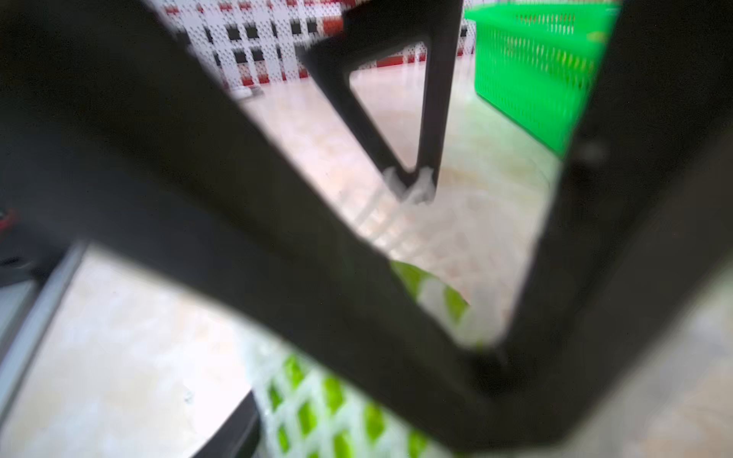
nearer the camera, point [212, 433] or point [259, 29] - Point [212, 433].
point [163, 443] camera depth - 10.9 cm.
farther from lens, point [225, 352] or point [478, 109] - Point [478, 109].
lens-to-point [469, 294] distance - 15.7 cm.
